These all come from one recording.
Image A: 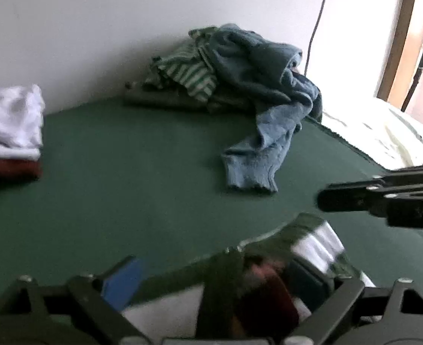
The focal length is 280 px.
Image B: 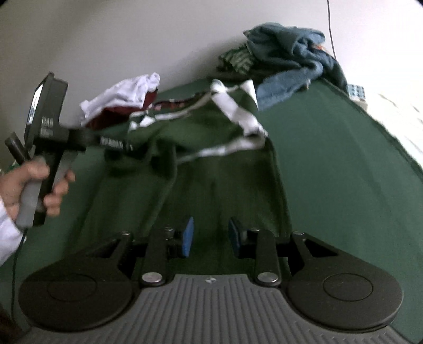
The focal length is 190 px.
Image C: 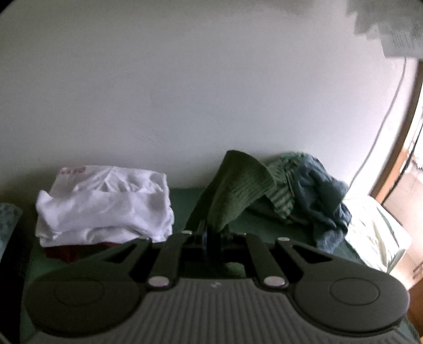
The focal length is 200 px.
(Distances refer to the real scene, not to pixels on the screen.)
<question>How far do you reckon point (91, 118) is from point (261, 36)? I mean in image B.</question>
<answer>54.1 cm</answer>
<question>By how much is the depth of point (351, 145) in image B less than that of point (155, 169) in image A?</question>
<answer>16.6 cm</answer>
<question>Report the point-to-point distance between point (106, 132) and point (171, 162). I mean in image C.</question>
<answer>17.6 cm</answer>
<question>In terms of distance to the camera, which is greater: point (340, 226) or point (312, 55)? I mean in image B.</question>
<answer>point (312, 55)</answer>
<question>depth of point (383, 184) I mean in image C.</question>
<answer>104.5 cm</answer>
